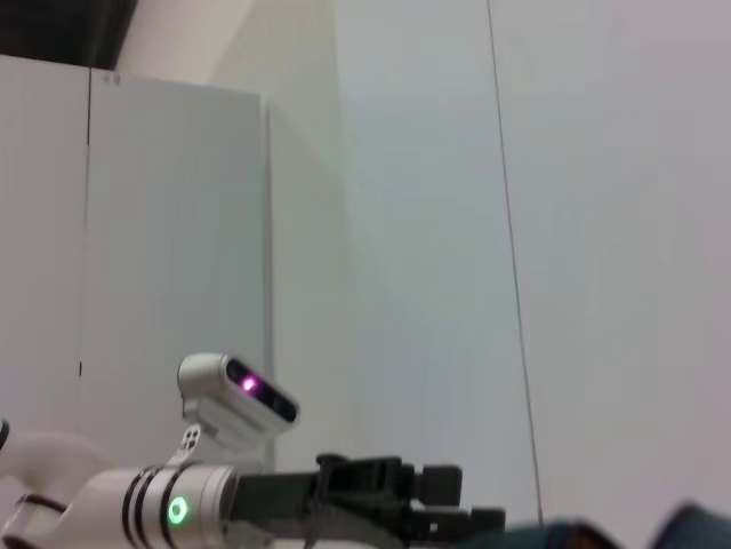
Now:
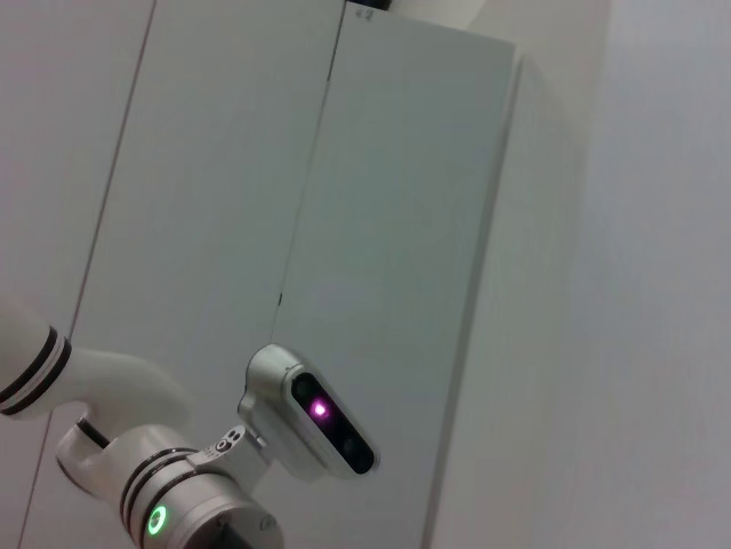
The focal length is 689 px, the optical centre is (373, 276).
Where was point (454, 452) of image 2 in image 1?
[282, 461]
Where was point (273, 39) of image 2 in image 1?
[22, 114]
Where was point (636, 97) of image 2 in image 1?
[370, 132]
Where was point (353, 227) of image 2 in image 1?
[142, 280]
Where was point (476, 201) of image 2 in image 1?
[255, 236]
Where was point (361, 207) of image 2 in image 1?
[147, 260]
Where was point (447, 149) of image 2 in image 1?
[218, 193]
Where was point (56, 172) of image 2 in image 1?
out of view
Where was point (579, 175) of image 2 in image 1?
[340, 199]
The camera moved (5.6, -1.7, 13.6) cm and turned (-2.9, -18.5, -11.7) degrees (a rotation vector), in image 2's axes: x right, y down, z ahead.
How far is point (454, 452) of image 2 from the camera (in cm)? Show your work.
Match in image 1: (282, 461)
Lens distortion: small
Without the rotation = (282, 461) rotated by (2.9, 18.5, 11.7) degrees = (473, 425)
Parallax in y = 425 - 452 = -27 px
Pixels from centre = 425 - 276 = 149 px
Depth = (focal length * move down - pixels from centre * move ahead) / parallax = (689 * (-1.7) - 149 * 13.6) / (-27) = (-1171.3 - 2026.4) / (-27) = -3197.7 / (-27) = 118.4 cm
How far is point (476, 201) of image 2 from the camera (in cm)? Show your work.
Match in image 1: (255, 236)
Lens distortion: small
Without the rotation = (255, 236) rotated by (2.9, 18.5, 11.7) degrees = (492, 201)
Parallax in x = 492 - 476 = 16 px
Pixels from centre = 492 - 373 = 119 px
Depth = (focal length * move right - pixels from centre * move ahead) / parallax = (689 * 5.6 - 119 * 13.6) / 16 = (3858.4 - 1618.4) / 16 = 2240 / 16 = 140.0 cm
